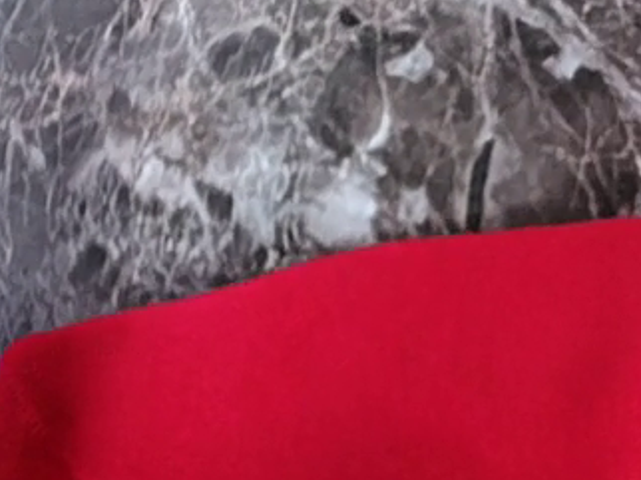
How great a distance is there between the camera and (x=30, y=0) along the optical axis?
0.10 meters

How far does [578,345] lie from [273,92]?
0.184 ft

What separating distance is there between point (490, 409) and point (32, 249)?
7.3 cm

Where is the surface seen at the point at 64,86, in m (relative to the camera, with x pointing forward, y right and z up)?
(0.102, -0.041, 0.024)

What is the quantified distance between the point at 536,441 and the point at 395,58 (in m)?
0.06

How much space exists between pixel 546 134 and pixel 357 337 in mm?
39

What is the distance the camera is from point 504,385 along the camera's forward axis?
0.09m

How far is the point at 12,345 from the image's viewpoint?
103 mm

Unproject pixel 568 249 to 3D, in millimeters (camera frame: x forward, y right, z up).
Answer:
(91, 34, -1)

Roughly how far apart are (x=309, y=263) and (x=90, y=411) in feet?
0.13

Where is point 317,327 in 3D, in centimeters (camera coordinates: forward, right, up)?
(9.4, 0.0, -1.2)

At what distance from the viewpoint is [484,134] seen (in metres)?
0.10

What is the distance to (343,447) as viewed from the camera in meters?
0.09

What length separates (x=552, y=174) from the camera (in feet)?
0.31

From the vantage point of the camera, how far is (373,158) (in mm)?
96

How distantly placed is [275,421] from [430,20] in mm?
61

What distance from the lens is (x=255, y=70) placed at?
3.87 inches

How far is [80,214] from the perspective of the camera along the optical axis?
0.332 feet
